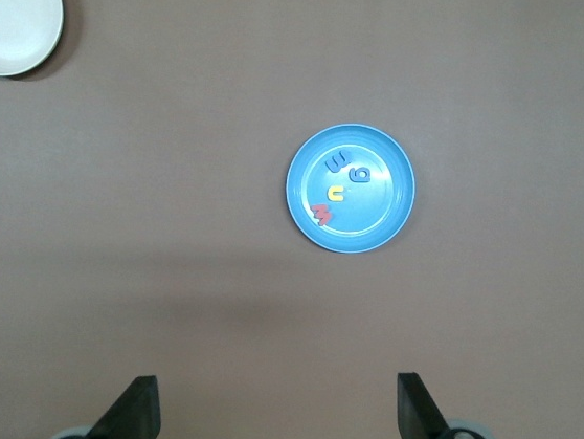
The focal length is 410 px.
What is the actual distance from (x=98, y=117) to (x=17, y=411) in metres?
0.521

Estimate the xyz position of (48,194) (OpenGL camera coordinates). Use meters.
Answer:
(-0.397, 0.041, -0.671)

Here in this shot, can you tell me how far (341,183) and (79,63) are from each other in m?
0.457

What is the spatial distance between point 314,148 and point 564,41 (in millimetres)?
418

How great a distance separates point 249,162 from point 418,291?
342 mm

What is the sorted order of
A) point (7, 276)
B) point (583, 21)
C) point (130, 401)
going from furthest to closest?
1. point (7, 276)
2. point (583, 21)
3. point (130, 401)

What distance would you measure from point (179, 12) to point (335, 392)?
2.165 feet

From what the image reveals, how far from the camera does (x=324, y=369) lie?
2.178 feet

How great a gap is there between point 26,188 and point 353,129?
0.536 metres

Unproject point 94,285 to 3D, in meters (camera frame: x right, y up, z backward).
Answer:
(-0.327, -0.110, -0.677)

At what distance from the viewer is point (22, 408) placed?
69.7cm

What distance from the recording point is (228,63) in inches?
25.28

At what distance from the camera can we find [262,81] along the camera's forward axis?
2.104ft

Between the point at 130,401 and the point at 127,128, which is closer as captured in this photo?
the point at 130,401

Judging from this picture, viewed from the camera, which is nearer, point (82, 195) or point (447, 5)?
point (447, 5)

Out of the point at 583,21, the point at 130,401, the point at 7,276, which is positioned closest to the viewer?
the point at 130,401

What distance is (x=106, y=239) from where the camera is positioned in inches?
26.40

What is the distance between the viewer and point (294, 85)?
0.639 m

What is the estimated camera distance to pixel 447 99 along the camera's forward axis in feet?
2.055

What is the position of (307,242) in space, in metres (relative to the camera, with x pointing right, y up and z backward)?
(0.025, -0.037, -0.653)

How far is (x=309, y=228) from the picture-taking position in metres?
0.634

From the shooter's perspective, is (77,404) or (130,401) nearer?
(130,401)

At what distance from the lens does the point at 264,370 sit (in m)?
0.670
